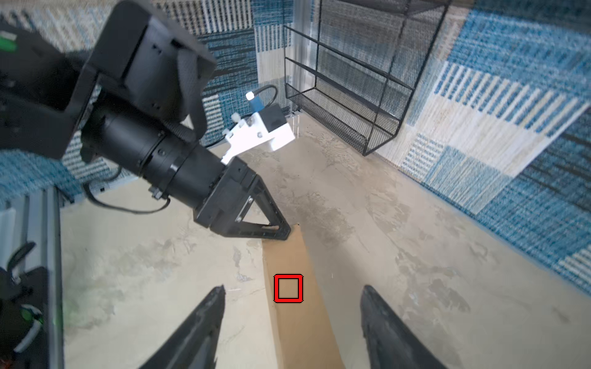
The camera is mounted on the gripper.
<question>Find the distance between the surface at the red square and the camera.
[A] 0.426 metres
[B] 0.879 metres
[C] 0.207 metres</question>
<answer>C</answer>
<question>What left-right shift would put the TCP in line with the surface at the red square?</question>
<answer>Left 0.002 metres</answer>
